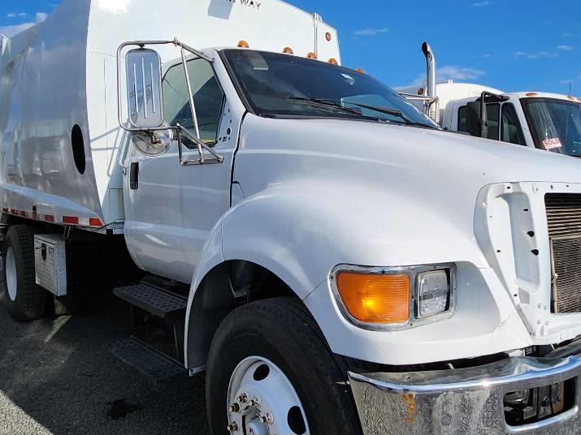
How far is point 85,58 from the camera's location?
4.27 m

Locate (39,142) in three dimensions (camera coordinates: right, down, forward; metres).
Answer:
(-2.37, -0.71, 5.35)

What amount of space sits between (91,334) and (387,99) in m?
3.78

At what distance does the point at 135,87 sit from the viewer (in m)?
3.16

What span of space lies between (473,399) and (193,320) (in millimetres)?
1563

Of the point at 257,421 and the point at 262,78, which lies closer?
the point at 257,421

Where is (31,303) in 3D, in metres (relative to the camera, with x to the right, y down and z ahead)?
(-2.70, 0.91, 5.90)

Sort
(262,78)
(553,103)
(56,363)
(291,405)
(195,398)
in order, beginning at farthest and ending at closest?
(553,103)
(56,363)
(195,398)
(262,78)
(291,405)

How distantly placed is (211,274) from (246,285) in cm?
18

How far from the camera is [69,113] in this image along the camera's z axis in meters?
4.59

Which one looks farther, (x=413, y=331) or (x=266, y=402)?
(x=266, y=402)

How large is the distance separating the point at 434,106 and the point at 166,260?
4516 mm

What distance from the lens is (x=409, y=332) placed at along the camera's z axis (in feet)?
5.93

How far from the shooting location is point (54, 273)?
5.23 m

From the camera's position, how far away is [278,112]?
2.99 meters

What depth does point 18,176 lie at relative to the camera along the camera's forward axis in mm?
6175

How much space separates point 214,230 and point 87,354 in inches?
116

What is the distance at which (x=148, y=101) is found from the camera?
10.2 feet

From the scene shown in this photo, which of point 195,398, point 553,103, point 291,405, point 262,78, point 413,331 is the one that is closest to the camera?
point 413,331

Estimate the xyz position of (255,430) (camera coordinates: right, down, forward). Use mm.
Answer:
(-143, 893, 2271)

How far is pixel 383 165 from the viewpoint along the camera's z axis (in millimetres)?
2275

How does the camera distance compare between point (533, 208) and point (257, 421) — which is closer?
point (533, 208)

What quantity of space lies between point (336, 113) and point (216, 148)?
71cm
